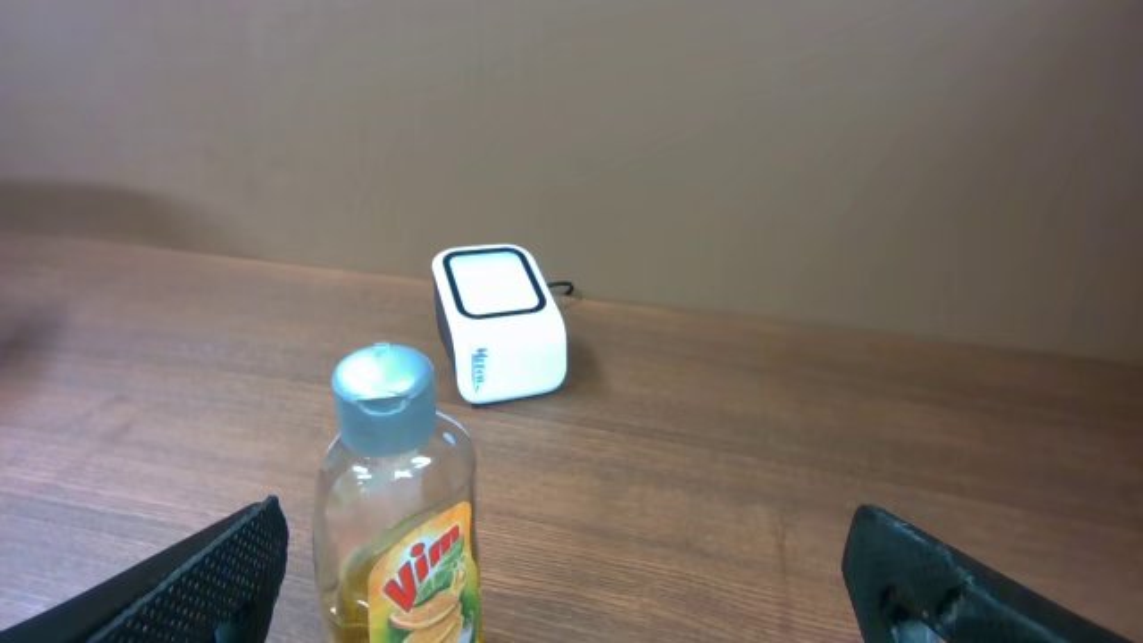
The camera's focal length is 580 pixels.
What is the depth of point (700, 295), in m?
0.618
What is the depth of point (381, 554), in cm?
18.9
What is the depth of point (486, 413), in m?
0.443
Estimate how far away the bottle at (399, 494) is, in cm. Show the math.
Actual size ≈ 5.3 cm
Opposite edges: (316, 499), (473, 491)
Size in pixels = √((473 − 316)² + (499 − 491)²) = 157 px
Distance = focal length × actual size / size in pixels = 580 × 5.3 / 157 = 19.6 cm
